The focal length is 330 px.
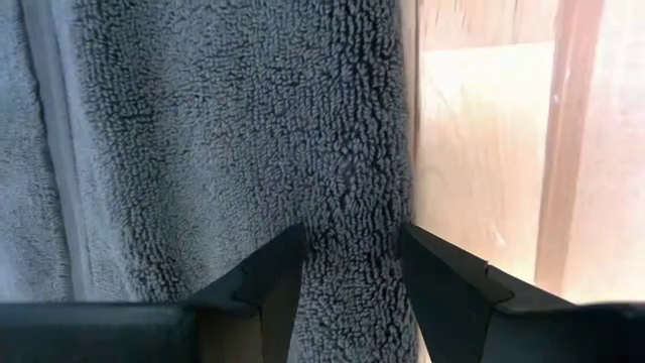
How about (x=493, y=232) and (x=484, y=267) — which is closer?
(x=484, y=267)

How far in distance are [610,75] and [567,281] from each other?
0.075 metres

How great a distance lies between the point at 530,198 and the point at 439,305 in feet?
0.230

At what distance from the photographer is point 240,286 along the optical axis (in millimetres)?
63

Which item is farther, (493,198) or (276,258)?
(493,198)

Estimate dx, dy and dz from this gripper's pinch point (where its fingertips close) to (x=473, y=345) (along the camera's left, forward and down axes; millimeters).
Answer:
(-19, -45, 13)

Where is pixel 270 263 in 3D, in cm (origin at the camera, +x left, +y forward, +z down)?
(1.2, 7.4, 1.8)

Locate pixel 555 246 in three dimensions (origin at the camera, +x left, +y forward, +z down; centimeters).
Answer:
(-8.7, 12.1, 2.3)

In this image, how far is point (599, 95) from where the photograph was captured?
0.369 feet

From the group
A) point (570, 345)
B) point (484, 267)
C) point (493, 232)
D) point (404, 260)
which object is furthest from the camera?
point (493, 232)

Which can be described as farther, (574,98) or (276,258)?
(574,98)

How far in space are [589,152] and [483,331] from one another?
93 millimetres

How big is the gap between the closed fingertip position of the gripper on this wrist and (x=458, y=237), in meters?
0.046

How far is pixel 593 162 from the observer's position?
0.115m

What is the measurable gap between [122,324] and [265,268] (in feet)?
0.123

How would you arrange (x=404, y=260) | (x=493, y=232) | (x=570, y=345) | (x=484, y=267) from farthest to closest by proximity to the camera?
(x=493, y=232) > (x=404, y=260) > (x=484, y=267) > (x=570, y=345)

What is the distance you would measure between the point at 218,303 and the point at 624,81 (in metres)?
0.143

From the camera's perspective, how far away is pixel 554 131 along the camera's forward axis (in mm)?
117

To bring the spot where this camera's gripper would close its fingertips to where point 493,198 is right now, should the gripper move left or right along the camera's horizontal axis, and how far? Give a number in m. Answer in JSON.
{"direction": "right", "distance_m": 0.054}

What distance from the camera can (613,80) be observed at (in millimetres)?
111

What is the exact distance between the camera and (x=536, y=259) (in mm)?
123

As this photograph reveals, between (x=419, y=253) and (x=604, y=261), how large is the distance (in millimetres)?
82

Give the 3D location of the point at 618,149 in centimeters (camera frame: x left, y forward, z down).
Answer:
(-10.3, 11.3, -1.2)

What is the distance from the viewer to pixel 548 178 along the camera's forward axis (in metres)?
0.120

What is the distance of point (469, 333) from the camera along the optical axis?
66 mm

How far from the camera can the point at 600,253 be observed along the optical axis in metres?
0.117
